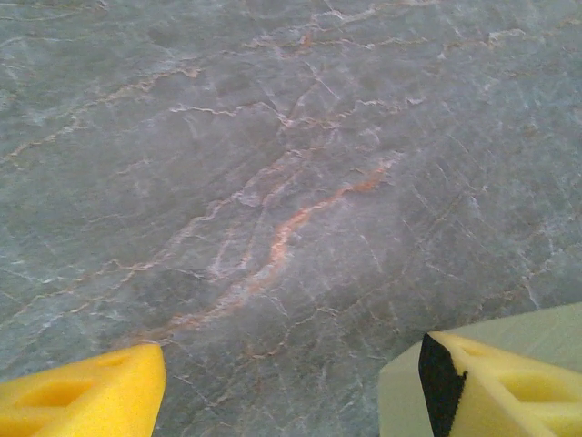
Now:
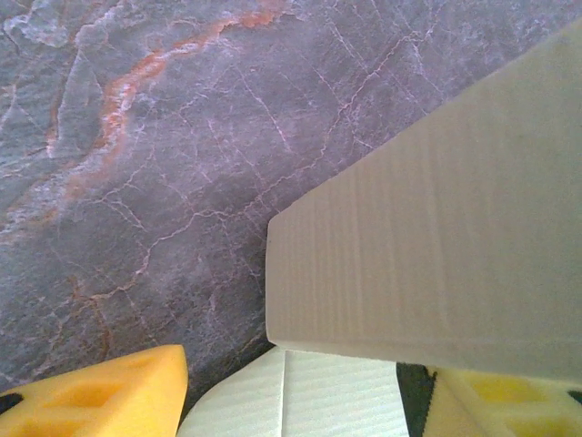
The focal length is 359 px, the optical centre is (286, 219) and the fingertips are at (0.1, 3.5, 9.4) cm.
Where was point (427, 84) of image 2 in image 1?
[484, 224]
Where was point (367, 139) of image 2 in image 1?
[436, 264]
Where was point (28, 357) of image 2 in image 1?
[217, 388]
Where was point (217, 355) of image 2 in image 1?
[324, 411]
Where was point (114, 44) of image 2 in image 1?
[282, 204]
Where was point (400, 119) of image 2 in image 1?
[462, 250]
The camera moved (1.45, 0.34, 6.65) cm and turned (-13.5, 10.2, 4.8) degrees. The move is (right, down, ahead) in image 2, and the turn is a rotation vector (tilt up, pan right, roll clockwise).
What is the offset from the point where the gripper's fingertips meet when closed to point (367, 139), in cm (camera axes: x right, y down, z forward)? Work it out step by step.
In image 1: (436, 264)
Lens distortion: small
With the camera's turn undone = (436, 264) rotated by (13.5, -10.2, -4.8) degrees = (365, 169)
Disparity in y = 169 - 139 = 30 px
Pixels from centre = 169 - 219 = -50 px
Depth = (focal length * move down - pixels from centre * move ahead) / disparity = (359 * 0.34 - (-50) * 6.65) / 30 = (122.06 - (-332.5)) / 30 = 454.56 / 30 = 15.2 cm
Right of the camera = (x - centre x) * depth / focal length = (367 - 286) * 15.2 / 359 = 3.4 cm
Down from the camera = (y - centre y) * depth / focal length = (139 - 219) * 15.2 / 359 = -3.4 cm
Offset = (right, down, depth) - fingertips = (3.4, -3.4, 15.2) - (0.1, 3.5, 9.4) = (3.3, -6.9, 5.8) cm
Would the fingertips close on that exact spot? no
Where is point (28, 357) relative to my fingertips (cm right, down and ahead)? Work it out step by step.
In image 1: (217, 388)
Lens distortion: small
With the camera's turn undone = (217, 388) rotated by (13.5, -10.2, -4.8) degrees = (167, 306)
Disparity in x = 167 - 28 = 139 px
Pixels from centre = 167 - 286 = -119 px
Depth = (focal length * move right - pixels from centre * move ahead) / disparity = (359 * 1.45 - (-119) * 6.65) / 139 = (520.55 - (-791.35)) / 139 = 1311.9 / 139 = 9.4 cm
Right of the camera ≈ -6.9 cm
Down from the camera ≈ 3.7 cm
Offset = (right, down, depth) - fingertips = (-6.9, 3.7, 9.4) - (0.1, 3.5, 9.4) = (-7.0, 0.2, 0.0) cm
Would the fingertips close on that exact spot? no
